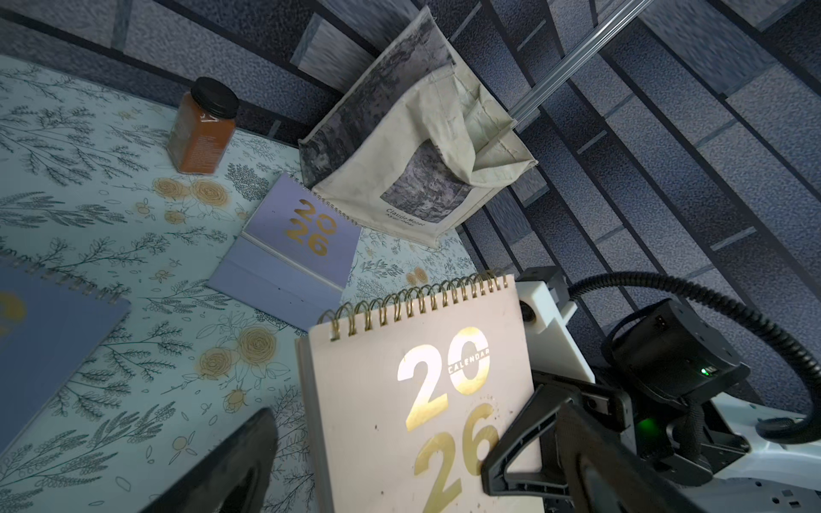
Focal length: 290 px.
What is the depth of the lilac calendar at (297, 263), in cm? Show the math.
True size ≈ 15.2 cm
Opposite edges: (244, 227), (341, 293)
Size in pixels = sqrt((341 - 244)^2 + (293 - 227)^2) = 117 px
Depth = focal length * true size / size in pixels = 290 * 15.2 / 117 = 37.7 cm
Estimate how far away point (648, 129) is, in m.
0.661
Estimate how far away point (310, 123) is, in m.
0.554
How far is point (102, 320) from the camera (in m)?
0.233
